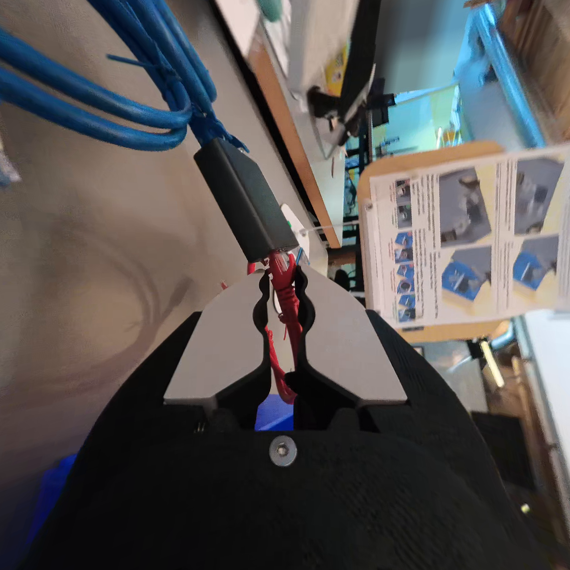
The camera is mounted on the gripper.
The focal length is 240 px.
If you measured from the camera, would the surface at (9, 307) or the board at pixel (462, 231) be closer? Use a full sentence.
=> Of the surface at (9, 307) and the board at pixel (462, 231), nearest the camera position is the surface at (9, 307).
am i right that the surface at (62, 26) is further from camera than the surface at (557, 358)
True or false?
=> false
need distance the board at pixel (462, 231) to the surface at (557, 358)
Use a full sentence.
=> The Euclidean distance from the board at pixel (462, 231) to the surface at (557, 358) measures 390 centimetres.
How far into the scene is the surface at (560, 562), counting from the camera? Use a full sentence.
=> From the viewpoint of this photo, the surface at (560, 562) is 234 centimetres away.
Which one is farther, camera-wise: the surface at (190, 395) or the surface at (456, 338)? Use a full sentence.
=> Of the surface at (190, 395) and the surface at (456, 338), the camera is farther from the surface at (456, 338).
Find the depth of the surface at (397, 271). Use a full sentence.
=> The depth of the surface at (397, 271) is 44 centimetres.
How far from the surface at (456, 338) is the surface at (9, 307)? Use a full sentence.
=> The surface at (9, 307) and the surface at (456, 338) sit about 58 centimetres from each other.
